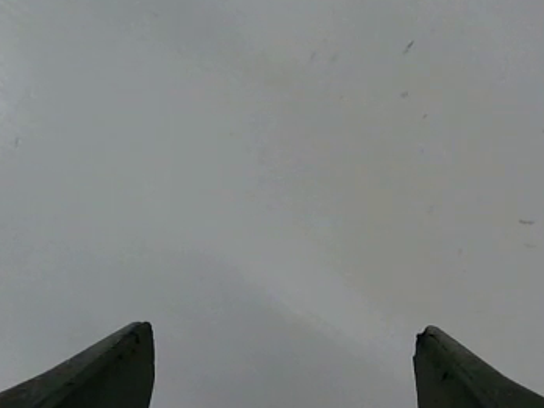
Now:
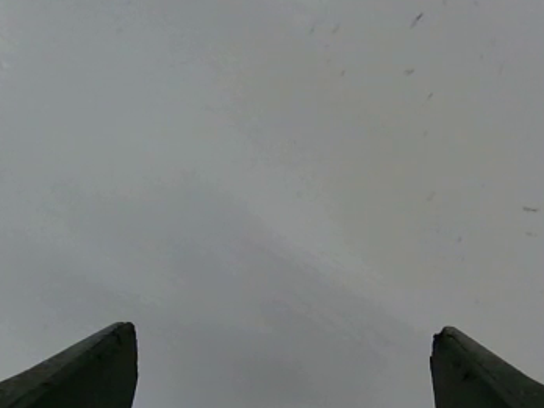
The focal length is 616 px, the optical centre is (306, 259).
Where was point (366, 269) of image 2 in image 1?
[372, 281]
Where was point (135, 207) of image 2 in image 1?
[153, 224]
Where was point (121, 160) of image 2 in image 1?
[139, 181]
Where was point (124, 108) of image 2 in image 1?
[141, 133]
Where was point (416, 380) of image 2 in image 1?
hidden
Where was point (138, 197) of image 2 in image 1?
[155, 215]
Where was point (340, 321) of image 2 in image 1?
[349, 332]
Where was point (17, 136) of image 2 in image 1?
[45, 161]
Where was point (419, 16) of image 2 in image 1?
[410, 43]
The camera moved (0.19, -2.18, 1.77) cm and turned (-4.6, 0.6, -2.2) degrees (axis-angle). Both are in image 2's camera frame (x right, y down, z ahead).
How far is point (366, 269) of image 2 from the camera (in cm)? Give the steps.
Same point in image 1: (372, 281)
Lens distortion: small
Without the rotation = (372, 281) rotated by (4.6, -0.6, 2.2) degrees = (366, 234)
Shift in y = 234 - 269 = -35 px
Pixels from centre = 234 - 259 = -25 px
Depth = (focal length · move down - pixels from centre · move ahead) / shift = (616 · (-2.18) - (-25) · 1.77) / (-35) = (-1342.88 - (-44.25)) / (-35) = -1298.63 / (-35) = 37.1 cm
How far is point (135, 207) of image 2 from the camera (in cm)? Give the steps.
Same point in image 1: (153, 224)
Lens distortion: small
Without the rotation = (153, 224) rotated by (4.6, -0.6, 2.2) degrees = (147, 168)
Shift in y = 168 - 207 = -39 px
Pixels from centre = 168 - 259 = -91 px
Depth = (focal length · move down - pixels from centre · move ahead) / shift = (616 · (-2.18) - (-91) · 1.77) / (-39) = (-1342.88 - (-161.07)) / (-39) = -1181.81 / (-39) = 30.3 cm
